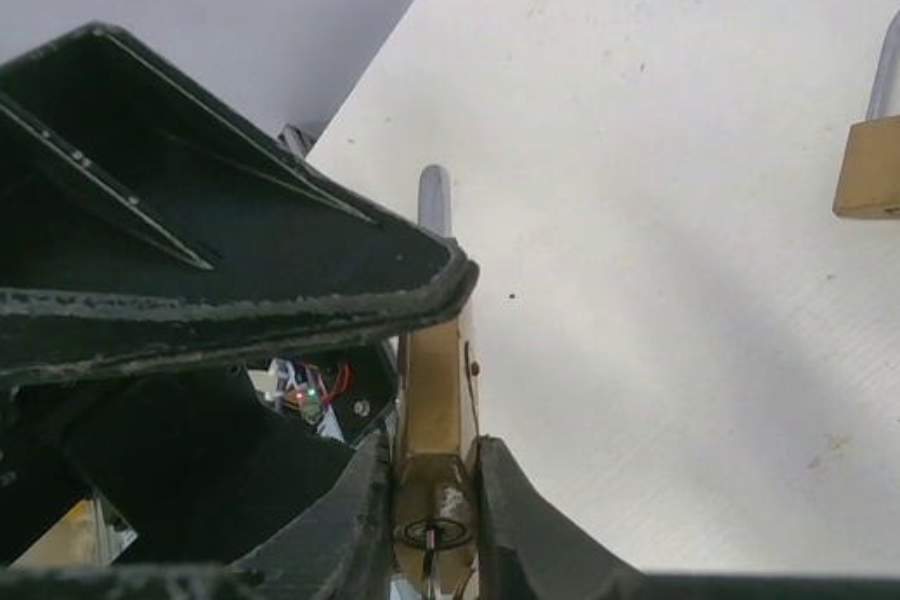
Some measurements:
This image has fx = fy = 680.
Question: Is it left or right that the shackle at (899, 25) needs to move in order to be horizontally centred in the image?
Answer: left

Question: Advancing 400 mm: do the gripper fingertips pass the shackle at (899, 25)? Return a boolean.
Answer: True

